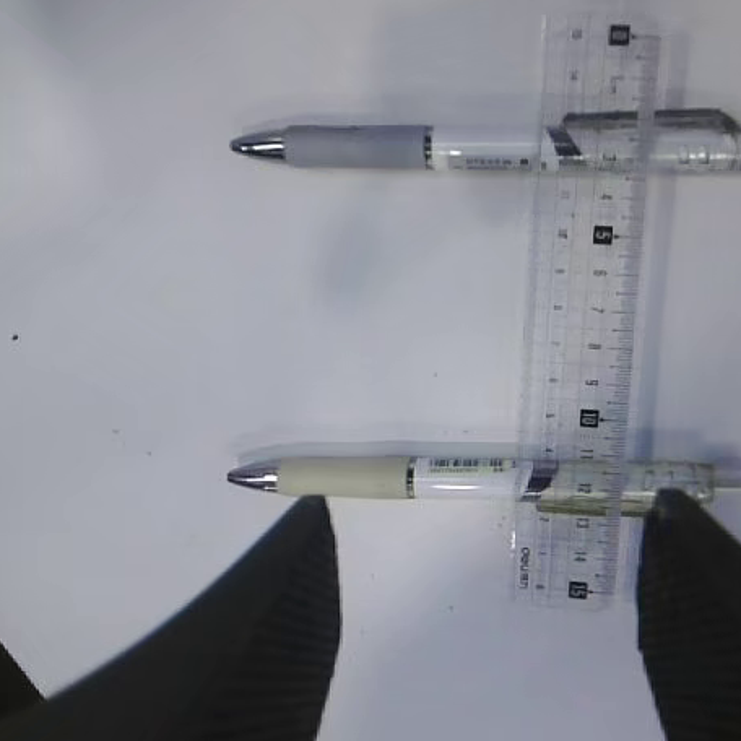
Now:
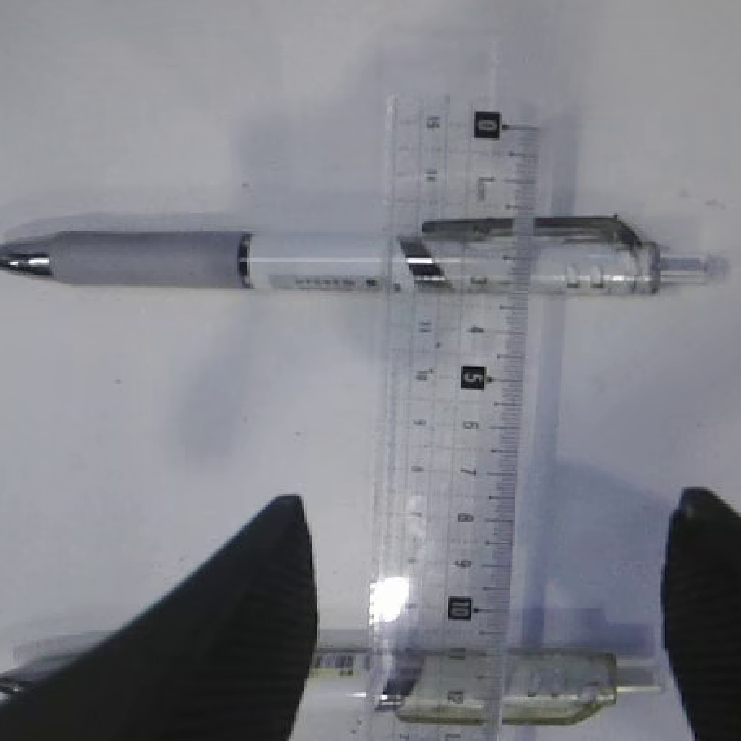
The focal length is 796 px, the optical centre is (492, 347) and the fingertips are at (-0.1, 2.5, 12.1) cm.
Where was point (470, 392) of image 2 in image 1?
[600, 247]
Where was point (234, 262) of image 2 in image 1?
[421, 148]
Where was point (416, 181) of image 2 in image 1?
[562, 81]
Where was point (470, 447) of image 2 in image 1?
[599, 291]
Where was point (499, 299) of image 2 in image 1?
[625, 173]
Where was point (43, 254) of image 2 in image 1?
[278, 142]
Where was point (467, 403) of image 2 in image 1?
[597, 256]
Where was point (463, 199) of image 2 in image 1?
[598, 94]
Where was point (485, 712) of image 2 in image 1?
[608, 501]
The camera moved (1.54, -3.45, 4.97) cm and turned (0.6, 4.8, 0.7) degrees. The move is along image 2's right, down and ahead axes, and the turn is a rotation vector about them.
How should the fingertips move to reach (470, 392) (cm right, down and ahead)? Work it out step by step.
Same point in image 1: (600, 247)
Lens distortion: small
With the camera's turn undone = (600, 247) rotated by (-0.6, -4.8, -0.7) degrees = (531, 255)
Parallax in y = 255 - 392 = -137 px
Pixels from centre = 255 - 347 = -92 px
Depth = (focal length * move down - pixels from centre * move ahead) / parallax = (796 * (-3.45) - (-92) * 4.97) / (-137) = (-2746.2 - (-457.24)) / (-137) = -2288.96 / (-137) = 16.7 cm
Right of the camera = (x - centre x) * depth / focal length = (470 - 492) * 16.7 / 796 = -0.5 cm
Down from the camera = (y - centre y) * depth / focal length = (392 - 347) * 16.7 / 796 = 0.9 cm
From the fingertips = (right, down, depth) - fingertips = (-0.5, 0.9, 16.7) - (-0.1, 2.5, 12.1) = (-0.4, -1.6, 4.6) cm
Is that point where the fingertips would close? no
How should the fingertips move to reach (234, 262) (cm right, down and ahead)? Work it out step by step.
Same point in image 1: (421, 148)
Lens distortion: small
With the camera's turn undone = (421, 148) rotated by (-0.6, -4.8, -0.7) degrees = (351, 156)
Parallax in x = 351 - 234 = 117 px
Pixels from centre = 351 - 492 = -141 px
Depth = (focal length * move right - pixels from centre * move ahead) / parallax = (796 * 1.54 - (-141) * 4.97) / 117 = (1225.84 - (-700.77)) / 117 = 1926.61 / 117 = 16.5 cm
Right of the camera = (x - centre x) * depth / focal length = (234 - 492) * 16.5 / 796 = -5.3 cm
Down from the camera = (y - centre y) * depth / focal length = (262 - 347) * 16.5 / 796 = -1.8 cm
From the fingertips = (right, down, depth) - fingertips = (-5.3, -1.8, 16.5) - (-0.1, 2.5, 12.1) = (-5.2, -4.3, 4.4) cm
Is that point where the fingertips would close? no
